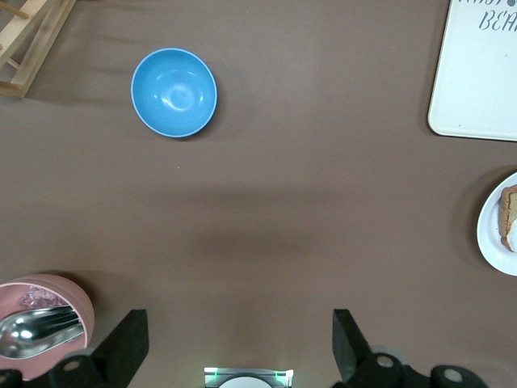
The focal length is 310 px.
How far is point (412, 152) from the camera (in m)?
0.57
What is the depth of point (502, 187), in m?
0.56
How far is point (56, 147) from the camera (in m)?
0.55
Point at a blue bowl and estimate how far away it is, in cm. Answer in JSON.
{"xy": [175, 90], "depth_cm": 52.3}
